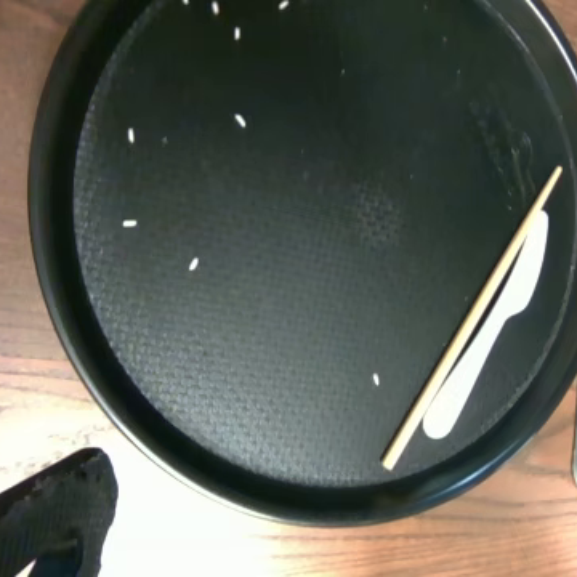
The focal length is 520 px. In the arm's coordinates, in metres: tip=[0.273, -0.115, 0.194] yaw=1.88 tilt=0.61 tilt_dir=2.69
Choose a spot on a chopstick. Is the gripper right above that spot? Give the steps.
Chopstick: at (419, 409)
Going straight down, the gripper lands at: (194, 342)
Gap right in the picture ≈ 0.137 m
Gap up in the picture ≈ -0.049 m
Picture right, in the arm's axes = (cos(yaw), sin(yaw)) = (cos(1.88), sin(1.88)) = (-0.304, 0.953)
Picture up, in the arm's axes = (-sin(yaw), cos(yaw)) = (-0.953, -0.304)
Move = gap right · picture right + gap up · picture up = 0.137 · (-0.304, 0.953) + (-0.049) · (-0.953, -0.304) = (0.005, 0.145) m
Target = tip + move = (0.273, -0.115) + (0.005, 0.145) = (0.278, 0.030) m
Length of the move = √(0.005² + 0.145²) = 0.145 m
Lined up (within 0.02 m)? 0.145 ≥ 0.02, so no
